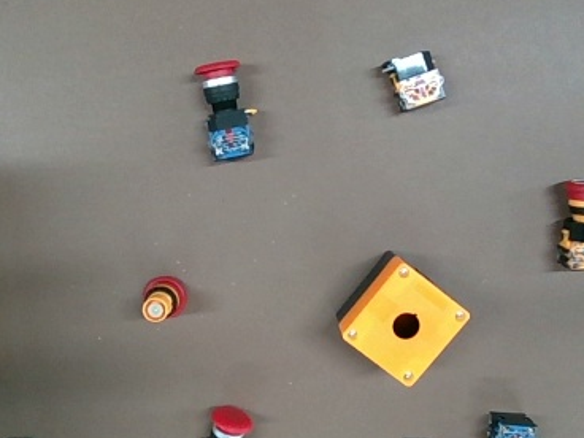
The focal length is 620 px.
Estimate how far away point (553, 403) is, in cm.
56.4
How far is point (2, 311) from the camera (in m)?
0.556
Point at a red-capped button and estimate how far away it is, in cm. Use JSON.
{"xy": [229, 421], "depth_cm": 54.4}
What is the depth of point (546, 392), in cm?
56.2
